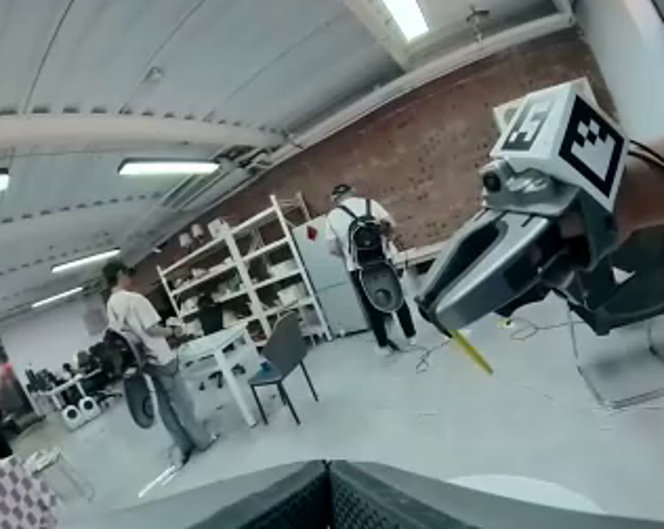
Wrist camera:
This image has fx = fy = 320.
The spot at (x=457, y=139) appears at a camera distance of 486 cm.
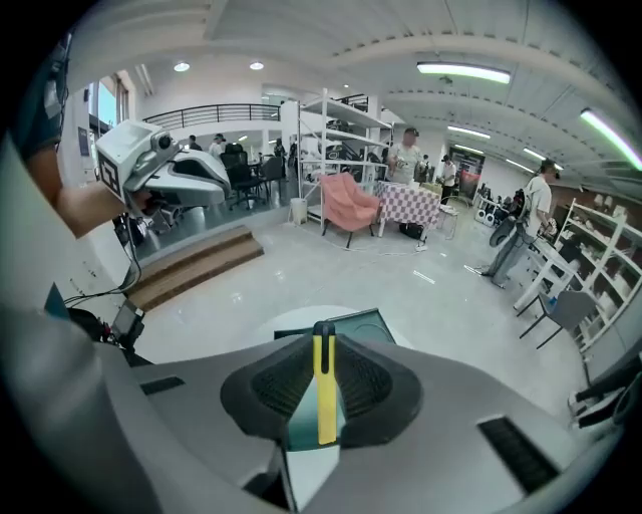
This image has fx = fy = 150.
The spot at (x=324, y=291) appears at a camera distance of 191 cm.
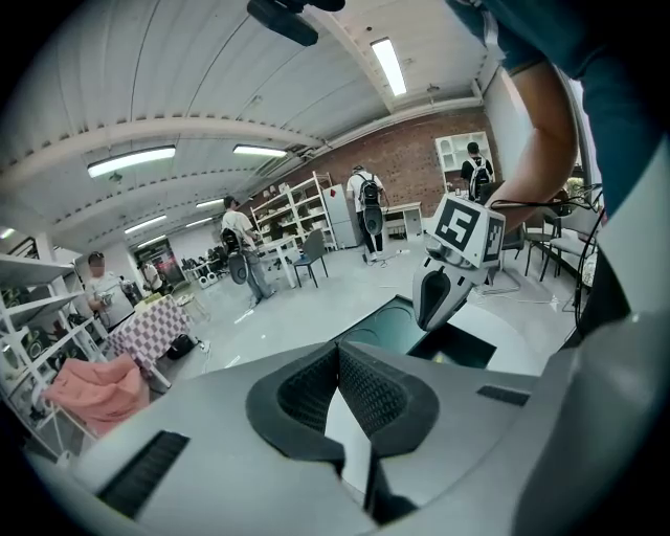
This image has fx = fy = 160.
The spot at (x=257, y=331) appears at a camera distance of 229 cm.
